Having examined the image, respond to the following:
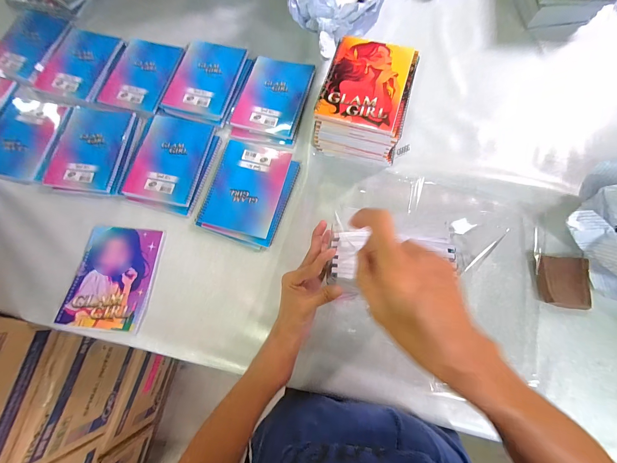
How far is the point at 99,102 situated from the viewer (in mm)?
672

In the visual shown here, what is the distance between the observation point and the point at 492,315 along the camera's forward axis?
0.517 metres

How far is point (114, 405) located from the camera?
2.808ft

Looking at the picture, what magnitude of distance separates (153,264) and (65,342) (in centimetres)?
30.6

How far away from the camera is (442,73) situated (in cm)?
68.6

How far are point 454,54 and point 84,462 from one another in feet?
4.815

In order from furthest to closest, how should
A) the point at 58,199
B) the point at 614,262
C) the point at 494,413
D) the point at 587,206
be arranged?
the point at 58,199 → the point at 587,206 → the point at 614,262 → the point at 494,413

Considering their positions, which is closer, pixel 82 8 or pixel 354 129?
pixel 354 129

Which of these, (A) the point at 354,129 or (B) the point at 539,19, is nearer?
(A) the point at 354,129

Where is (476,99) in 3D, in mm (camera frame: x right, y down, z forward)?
(394, -312, 663)

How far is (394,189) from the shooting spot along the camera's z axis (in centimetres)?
58.8

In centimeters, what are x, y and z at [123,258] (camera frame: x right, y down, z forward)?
(-37.3, 5.4, 56.8)

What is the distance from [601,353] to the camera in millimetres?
488

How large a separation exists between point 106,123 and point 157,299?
0.427 meters

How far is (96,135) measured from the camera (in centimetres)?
64.5

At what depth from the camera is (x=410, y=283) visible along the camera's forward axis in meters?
0.190

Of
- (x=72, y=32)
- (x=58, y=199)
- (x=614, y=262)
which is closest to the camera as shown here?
(x=614, y=262)

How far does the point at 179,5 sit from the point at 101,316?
891mm

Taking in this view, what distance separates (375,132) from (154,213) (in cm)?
48.3

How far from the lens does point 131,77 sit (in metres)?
0.699

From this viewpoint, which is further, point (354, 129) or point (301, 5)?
point (301, 5)

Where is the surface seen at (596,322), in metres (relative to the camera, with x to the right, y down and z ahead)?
(0.508, 0.161, 0.497)

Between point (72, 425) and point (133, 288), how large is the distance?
1.540ft
